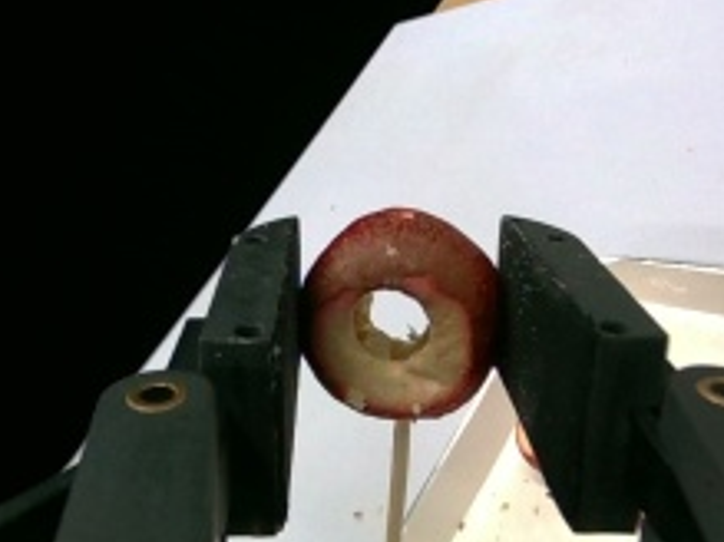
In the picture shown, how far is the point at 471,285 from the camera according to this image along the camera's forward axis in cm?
9.5

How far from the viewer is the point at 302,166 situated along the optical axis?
1.903 feet

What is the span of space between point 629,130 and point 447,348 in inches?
10.80

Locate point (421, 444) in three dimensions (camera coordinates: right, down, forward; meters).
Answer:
(0.025, 0.072, 0.304)

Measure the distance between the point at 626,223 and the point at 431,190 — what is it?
143 millimetres

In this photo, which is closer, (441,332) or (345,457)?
(441,332)

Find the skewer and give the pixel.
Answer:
[398, 494]

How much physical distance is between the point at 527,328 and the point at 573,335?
1.4 cm

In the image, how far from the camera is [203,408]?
6.9 cm

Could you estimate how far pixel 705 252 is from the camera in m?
0.265

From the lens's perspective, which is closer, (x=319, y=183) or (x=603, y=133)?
(x=603, y=133)

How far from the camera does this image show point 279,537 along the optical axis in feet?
1.078

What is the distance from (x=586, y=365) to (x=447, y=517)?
0.668 ft

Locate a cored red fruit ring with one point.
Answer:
(401, 315)

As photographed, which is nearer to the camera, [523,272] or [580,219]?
[523,272]

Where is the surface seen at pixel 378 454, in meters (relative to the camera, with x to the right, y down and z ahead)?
(0.007, 0.079, 0.318)

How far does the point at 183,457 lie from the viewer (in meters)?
0.062

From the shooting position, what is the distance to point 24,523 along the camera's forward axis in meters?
0.065

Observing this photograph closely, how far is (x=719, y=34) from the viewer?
0.331 m
